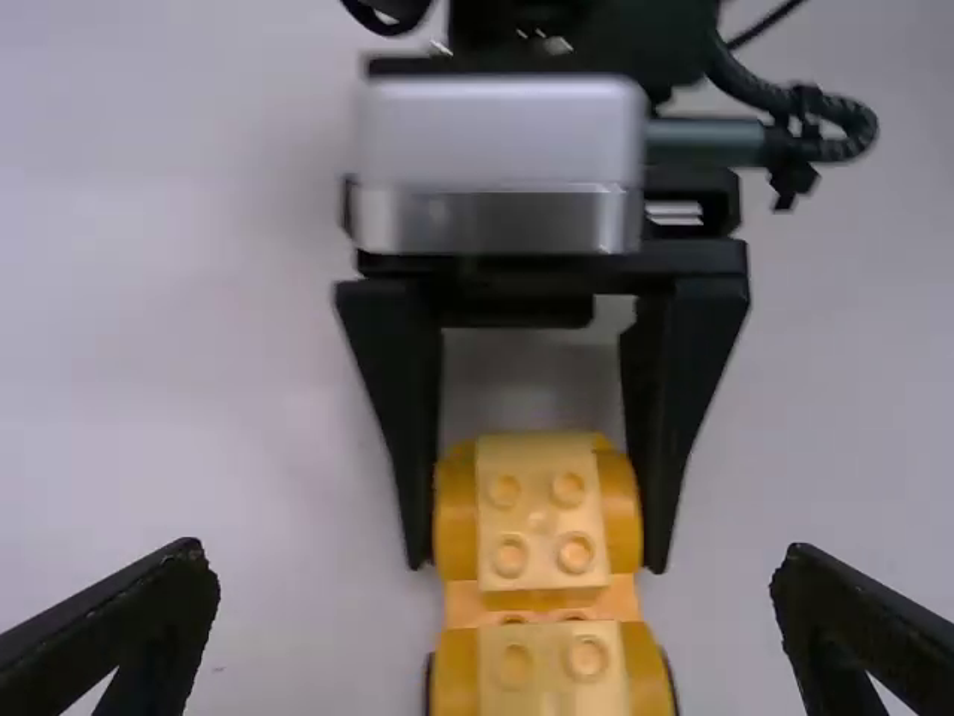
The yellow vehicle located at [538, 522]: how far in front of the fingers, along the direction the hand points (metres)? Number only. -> 0.045
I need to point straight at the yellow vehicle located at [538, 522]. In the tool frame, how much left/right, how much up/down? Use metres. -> right by 0.012, down by 0.029
